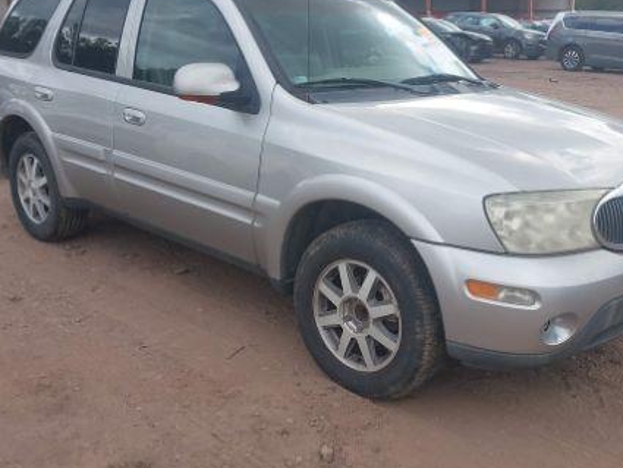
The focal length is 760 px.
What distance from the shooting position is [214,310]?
14.3 ft

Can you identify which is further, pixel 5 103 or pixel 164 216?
pixel 5 103

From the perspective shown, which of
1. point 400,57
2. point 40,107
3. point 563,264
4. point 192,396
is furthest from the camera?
point 40,107

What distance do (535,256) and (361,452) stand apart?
1037 millimetres

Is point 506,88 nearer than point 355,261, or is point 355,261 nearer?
point 355,261

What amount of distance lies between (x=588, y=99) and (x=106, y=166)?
1239 cm

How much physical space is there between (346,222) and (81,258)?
2.50 meters

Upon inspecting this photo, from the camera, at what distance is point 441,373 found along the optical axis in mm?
3653

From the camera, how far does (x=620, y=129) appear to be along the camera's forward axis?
12.2ft

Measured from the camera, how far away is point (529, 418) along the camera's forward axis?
129 inches

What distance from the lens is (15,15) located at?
5.57m

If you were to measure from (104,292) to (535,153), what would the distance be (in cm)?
274

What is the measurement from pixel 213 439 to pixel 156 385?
1.78 ft

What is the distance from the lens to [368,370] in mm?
3341

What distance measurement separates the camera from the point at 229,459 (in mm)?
3007

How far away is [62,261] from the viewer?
5166 mm

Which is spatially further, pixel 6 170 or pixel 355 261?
pixel 6 170

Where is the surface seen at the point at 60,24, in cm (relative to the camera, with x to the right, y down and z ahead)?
(-163, -137, 499)

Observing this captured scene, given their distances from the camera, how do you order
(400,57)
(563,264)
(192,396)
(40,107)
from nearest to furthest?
(563,264) < (192,396) < (400,57) < (40,107)

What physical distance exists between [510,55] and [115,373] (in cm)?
2477

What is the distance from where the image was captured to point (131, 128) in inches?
169

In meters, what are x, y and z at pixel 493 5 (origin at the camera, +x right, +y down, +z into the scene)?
(12.07, -15.19, 49.85)

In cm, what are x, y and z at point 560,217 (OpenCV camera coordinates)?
(96, -6, 289)
